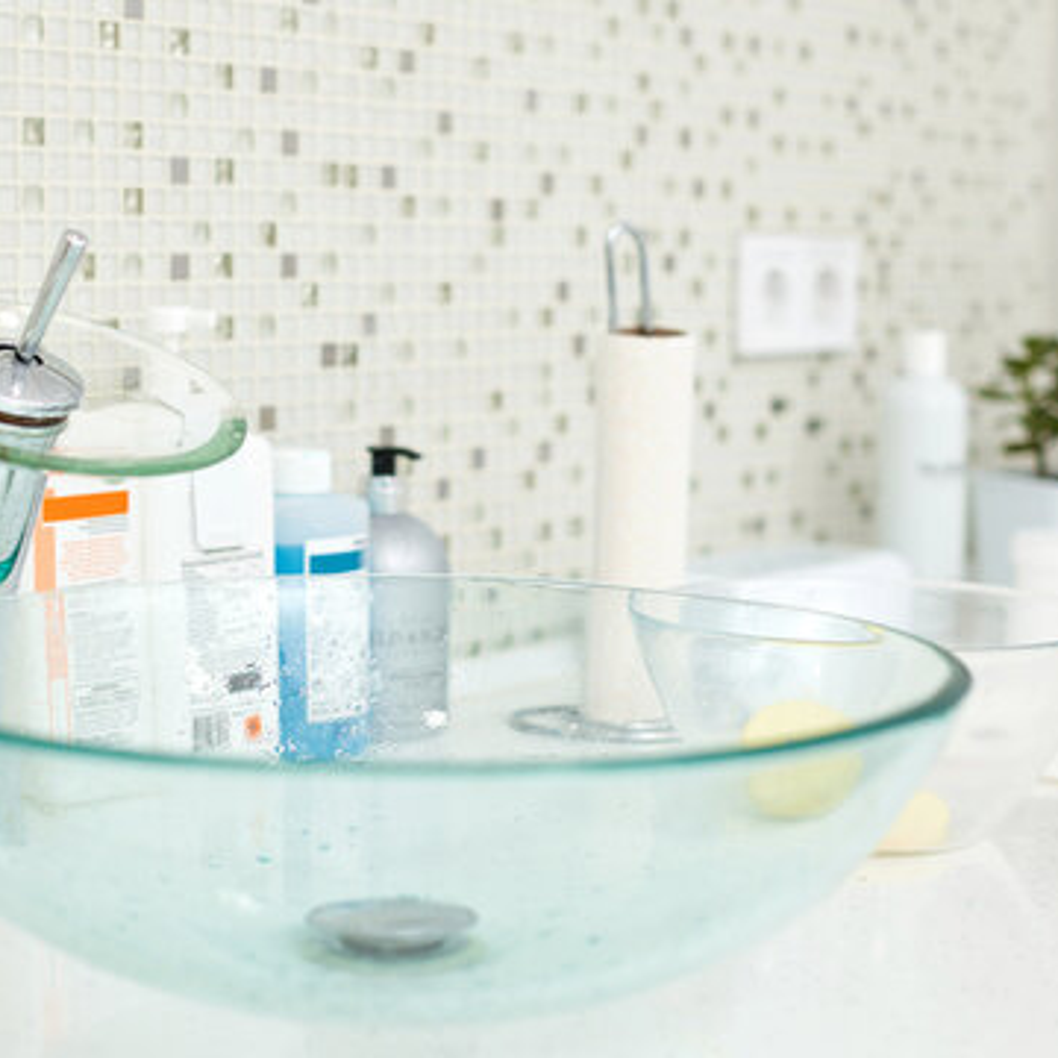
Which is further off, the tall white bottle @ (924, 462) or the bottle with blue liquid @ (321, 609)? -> the tall white bottle
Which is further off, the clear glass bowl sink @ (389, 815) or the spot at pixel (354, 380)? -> the spot at pixel (354, 380)
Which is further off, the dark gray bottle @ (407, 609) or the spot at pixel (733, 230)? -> the spot at pixel (733, 230)
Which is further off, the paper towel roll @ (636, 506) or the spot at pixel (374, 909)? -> the paper towel roll @ (636, 506)
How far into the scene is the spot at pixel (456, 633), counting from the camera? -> 163.8 centimetres
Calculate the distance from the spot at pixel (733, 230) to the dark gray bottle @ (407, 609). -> 62.5 centimetres
